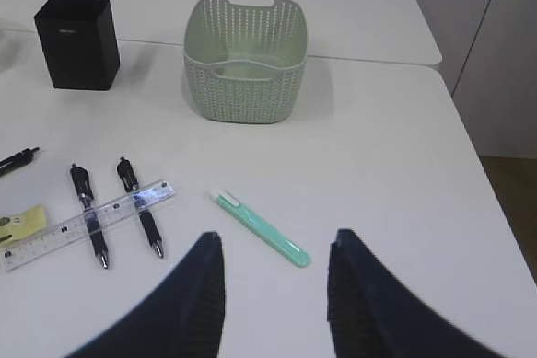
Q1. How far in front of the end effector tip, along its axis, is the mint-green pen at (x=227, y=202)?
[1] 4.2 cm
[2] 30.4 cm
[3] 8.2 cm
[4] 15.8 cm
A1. [2]

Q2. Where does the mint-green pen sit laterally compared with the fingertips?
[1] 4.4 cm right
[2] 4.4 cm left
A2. [2]

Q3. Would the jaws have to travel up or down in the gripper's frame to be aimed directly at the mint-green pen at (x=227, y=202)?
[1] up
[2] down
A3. [2]

